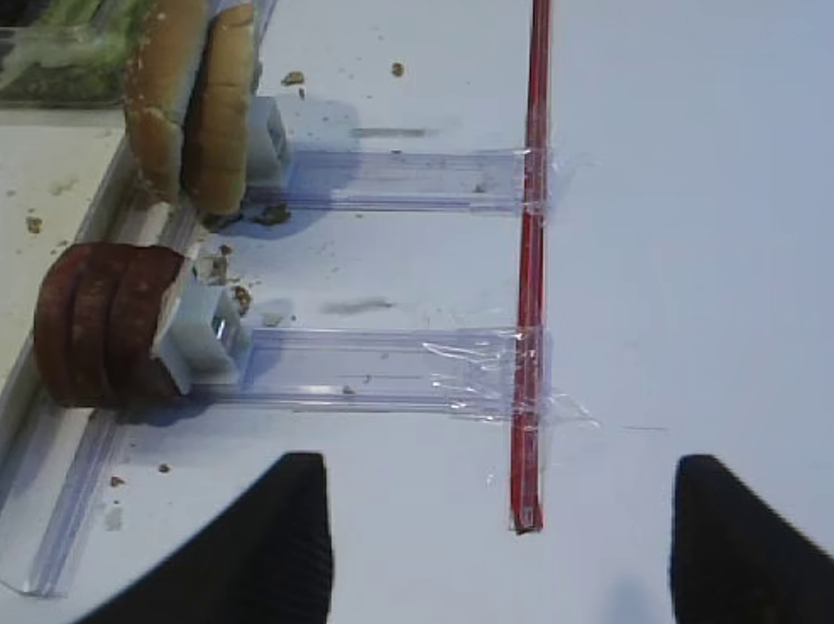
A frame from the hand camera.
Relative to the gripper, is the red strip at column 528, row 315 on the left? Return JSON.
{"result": false}
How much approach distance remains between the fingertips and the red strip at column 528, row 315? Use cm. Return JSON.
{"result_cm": 22.9}
